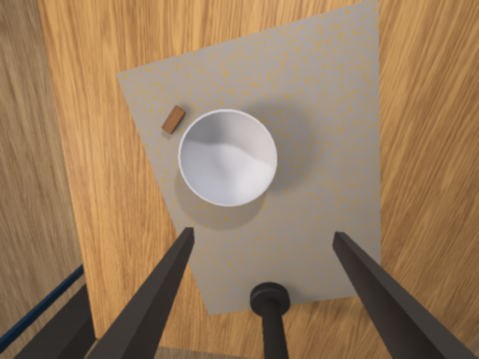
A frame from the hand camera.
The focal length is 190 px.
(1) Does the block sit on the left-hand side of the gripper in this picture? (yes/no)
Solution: yes
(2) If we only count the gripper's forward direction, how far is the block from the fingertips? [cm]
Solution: 23.8
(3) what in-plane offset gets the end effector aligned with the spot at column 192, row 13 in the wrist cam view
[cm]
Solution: left 9.2, then up 19.8
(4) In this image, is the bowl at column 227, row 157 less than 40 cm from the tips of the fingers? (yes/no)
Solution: yes
